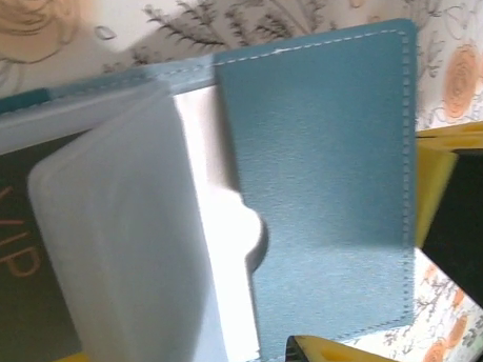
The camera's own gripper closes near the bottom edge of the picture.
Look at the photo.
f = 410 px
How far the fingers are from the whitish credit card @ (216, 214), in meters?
Around 0.045 meters
